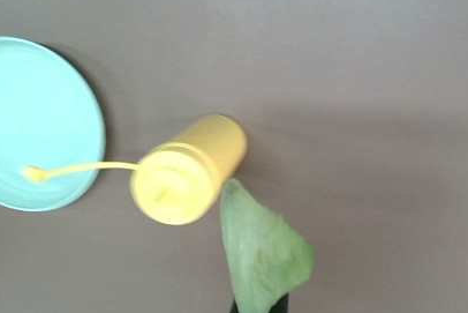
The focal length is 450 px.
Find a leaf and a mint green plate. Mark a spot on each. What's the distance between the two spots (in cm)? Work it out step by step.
Leaf: pixel (269, 256), depth ≈ 13.0 cm
Mint green plate: pixel (12, 106), depth ≈ 51.0 cm
Offset across the image ≈ 32.8 cm
Depth offset = 51.0 - 13.0 = 38.0 cm
Straight-line distance = √(offset across the image² + depth offset²) = √(32.8² + 38.0²) = 50.2 cm
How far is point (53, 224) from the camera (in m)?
0.553
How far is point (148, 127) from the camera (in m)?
0.508
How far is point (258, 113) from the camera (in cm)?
49.2
